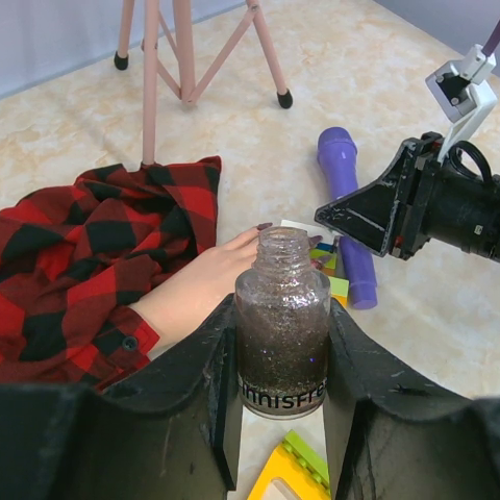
Operator: Verify: width of the bottle > 0.05 m? Answer yes or no.
Robot: no
Operator: Looking at this photo, what's the depth of the purple toy microphone? Tell me briefly.
Robot: About 0.535 m from the camera.
Operator: Estimate the actual length of the bottle. Tell me briefly.
Robot: Roughly 0.048 m at its longest.
Operator: camera to the bottle distance pls
Tell me briefly.
Robot: It's roughly 0.103 m from the lens.
